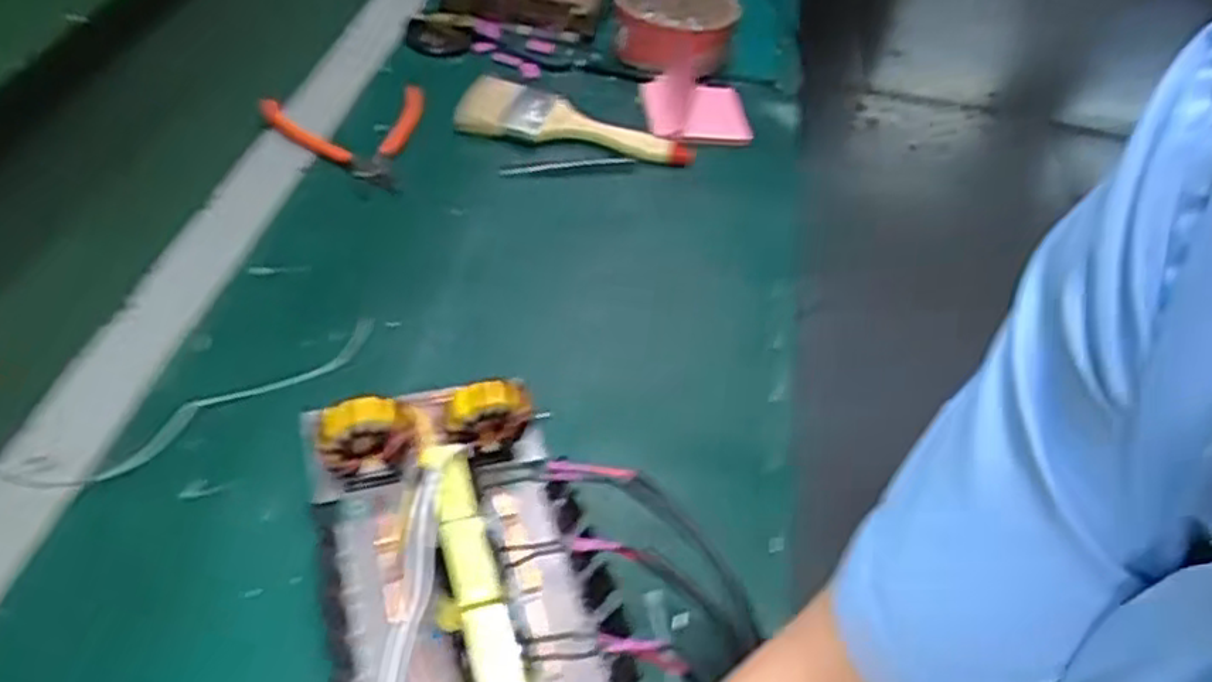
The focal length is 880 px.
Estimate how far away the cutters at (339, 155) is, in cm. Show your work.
Opposite edges: (258, 110), (424, 110)
Real span ≈ 13.7 cm
Span in the image = 424 - 258 = 166 px
Distance = focal length × real span / span in the image = 880 × 13.7 / 166 = 72.6 cm
